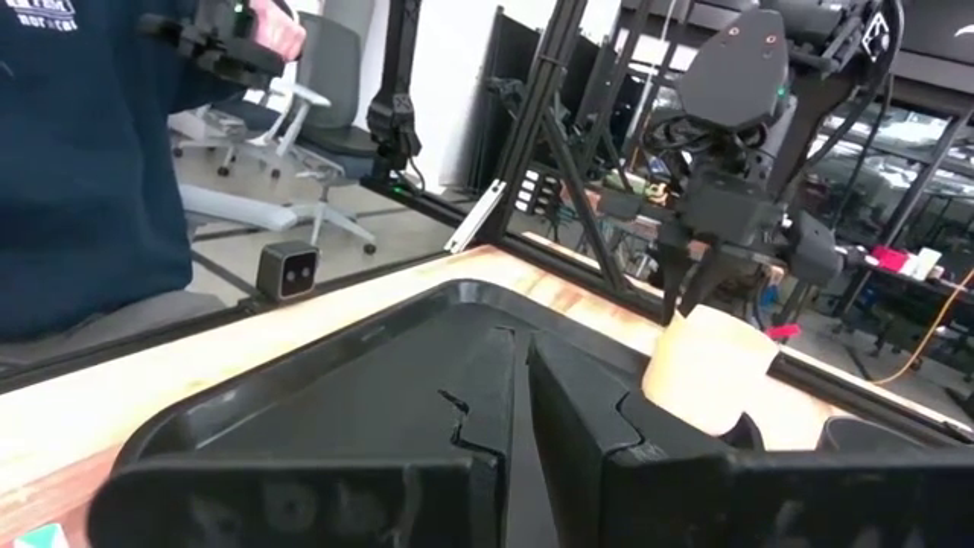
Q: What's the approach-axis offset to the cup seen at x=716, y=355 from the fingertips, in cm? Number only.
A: 26.1
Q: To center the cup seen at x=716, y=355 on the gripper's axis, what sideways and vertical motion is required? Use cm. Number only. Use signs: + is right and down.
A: (18.0, 15.3)
